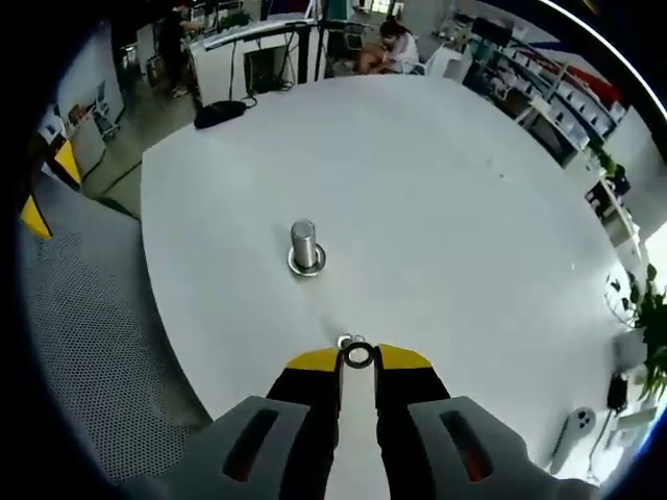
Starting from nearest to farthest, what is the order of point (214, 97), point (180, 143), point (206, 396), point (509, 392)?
point (206, 396), point (509, 392), point (180, 143), point (214, 97)

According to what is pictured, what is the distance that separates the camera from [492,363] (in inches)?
7.60

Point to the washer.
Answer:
(359, 355)

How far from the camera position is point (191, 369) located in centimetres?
15.1

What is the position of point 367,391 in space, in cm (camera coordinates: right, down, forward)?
(1.6, 12.8, 17.1)

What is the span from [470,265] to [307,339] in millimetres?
209

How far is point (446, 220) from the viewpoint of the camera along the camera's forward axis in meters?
0.28

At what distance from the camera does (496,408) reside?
16.6cm

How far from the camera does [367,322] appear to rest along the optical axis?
0.661 feet

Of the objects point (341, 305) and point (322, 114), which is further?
point (322, 114)

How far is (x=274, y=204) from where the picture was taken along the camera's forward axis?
0.818 feet

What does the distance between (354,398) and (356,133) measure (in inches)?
14.74

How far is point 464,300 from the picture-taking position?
0.23 metres

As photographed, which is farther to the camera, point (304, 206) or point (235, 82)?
point (235, 82)

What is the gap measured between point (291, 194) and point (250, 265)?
10.2 centimetres

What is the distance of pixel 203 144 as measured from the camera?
0.29m

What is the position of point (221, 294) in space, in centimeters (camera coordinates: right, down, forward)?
(-12.9, 4.4, 19.2)

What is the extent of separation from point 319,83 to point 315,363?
59.9 centimetres
